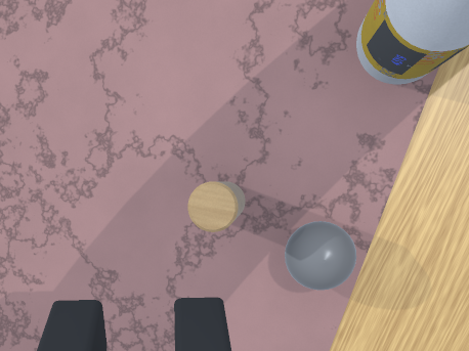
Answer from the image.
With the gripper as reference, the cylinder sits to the right.
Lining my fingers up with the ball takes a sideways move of 8.9 cm to the right.
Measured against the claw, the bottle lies right.
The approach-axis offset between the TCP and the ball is 10.6 cm.
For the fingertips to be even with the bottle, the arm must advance 9.9 cm.
